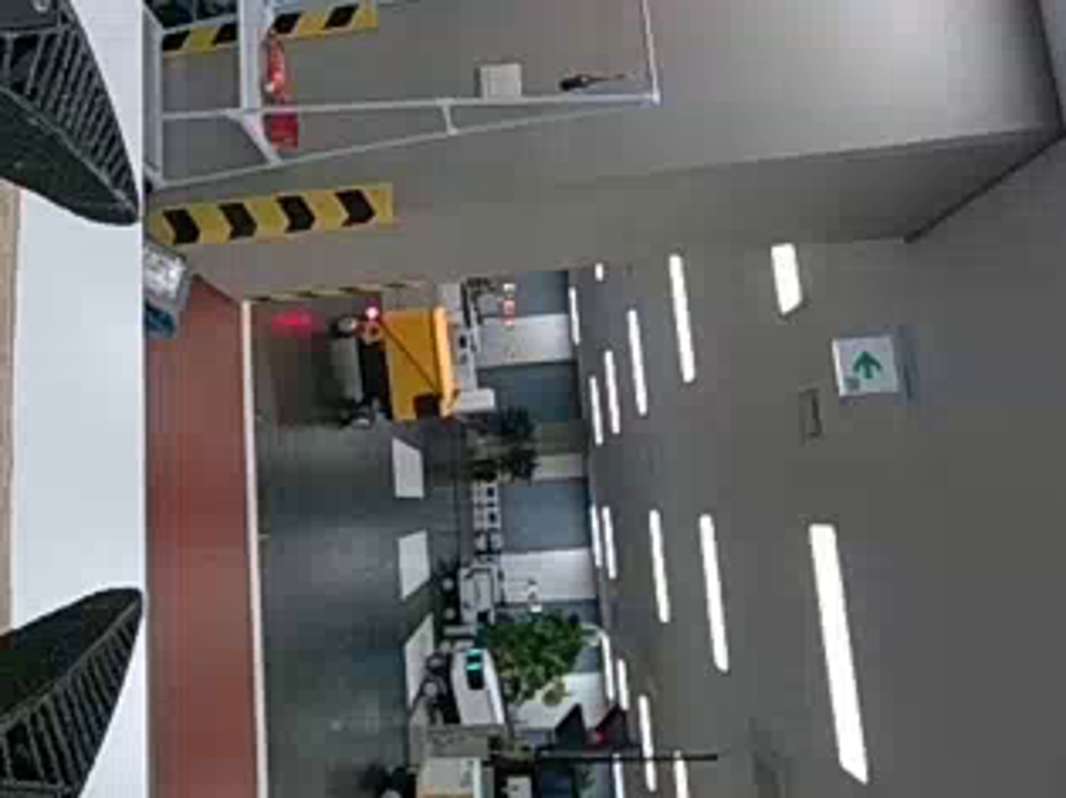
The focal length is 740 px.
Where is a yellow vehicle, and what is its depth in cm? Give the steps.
Pixel: (390, 360)
Opposite edges: (387, 314), (400, 421)
Size in the image = sqrt((400 - 387)**2 + (421 - 314)**2) = 108 px
Real size ~ 71.2 cm
Distance = focal length * real size / size in the image = 740 * 71.2 / 108 = 487.9 cm
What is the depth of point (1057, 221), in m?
2.07
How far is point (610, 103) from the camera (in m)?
2.15
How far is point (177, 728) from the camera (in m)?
2.36
